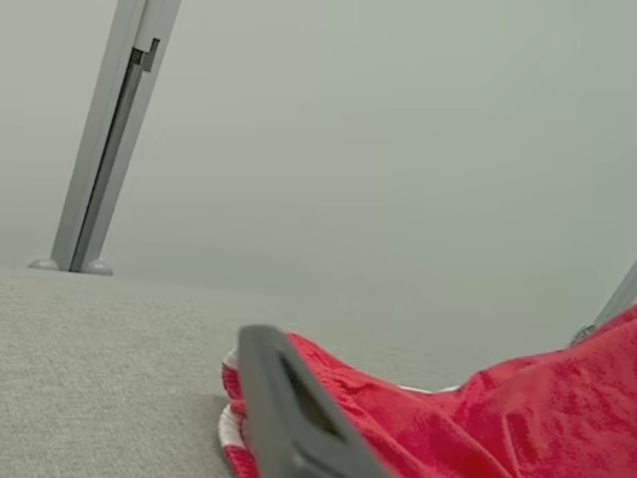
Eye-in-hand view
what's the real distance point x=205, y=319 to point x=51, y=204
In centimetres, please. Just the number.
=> 34.2
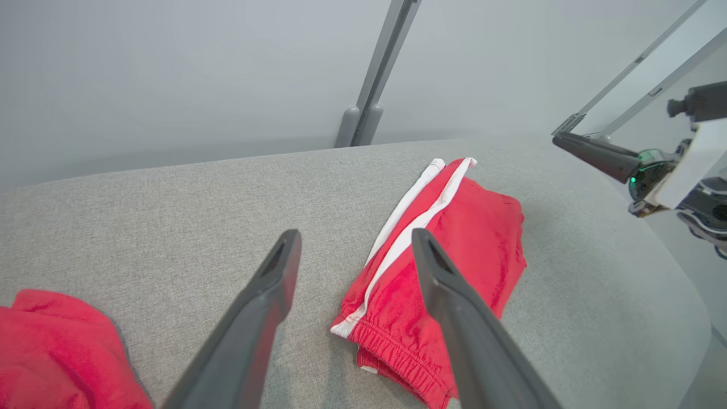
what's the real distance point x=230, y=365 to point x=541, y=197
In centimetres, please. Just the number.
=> 52.8
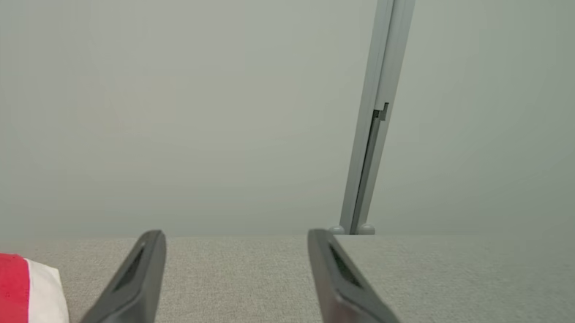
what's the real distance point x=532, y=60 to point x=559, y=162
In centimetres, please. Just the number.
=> 24.7
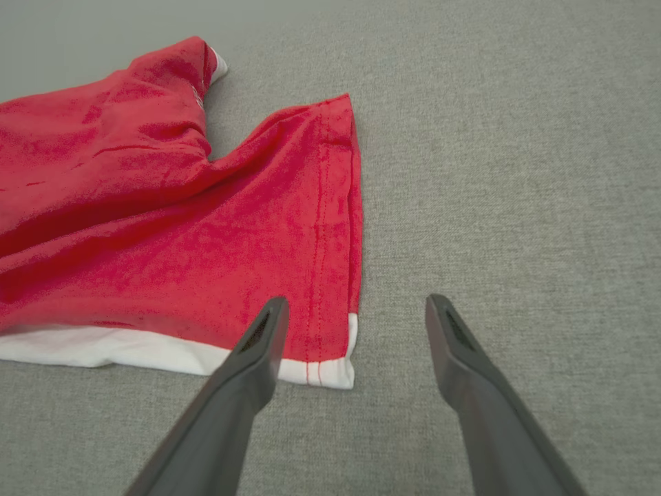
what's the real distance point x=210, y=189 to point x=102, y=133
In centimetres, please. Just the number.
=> 6.3
